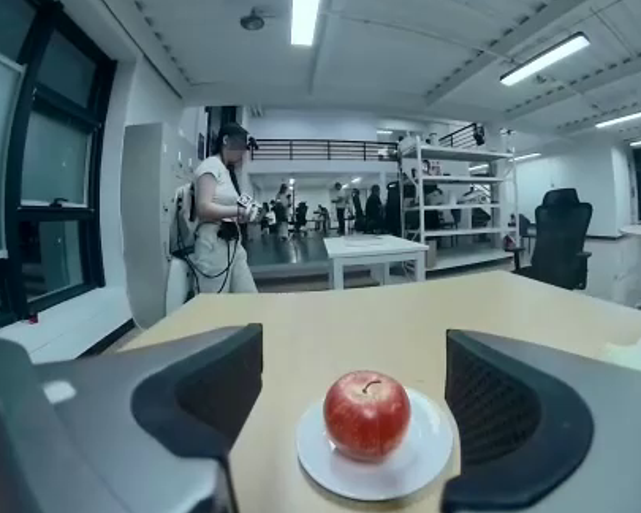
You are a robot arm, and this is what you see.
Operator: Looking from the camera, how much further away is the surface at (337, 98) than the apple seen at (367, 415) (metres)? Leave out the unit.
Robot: 2.79
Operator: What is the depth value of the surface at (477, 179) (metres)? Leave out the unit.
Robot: 2.89
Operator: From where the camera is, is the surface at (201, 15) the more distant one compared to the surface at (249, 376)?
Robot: Yes.
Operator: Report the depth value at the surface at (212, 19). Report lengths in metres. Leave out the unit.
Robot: 1.51
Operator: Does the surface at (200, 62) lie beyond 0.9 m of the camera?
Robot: Yes.
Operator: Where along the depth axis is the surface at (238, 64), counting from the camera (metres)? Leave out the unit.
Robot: 2.29
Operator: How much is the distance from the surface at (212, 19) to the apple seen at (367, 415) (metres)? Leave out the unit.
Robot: 2.87
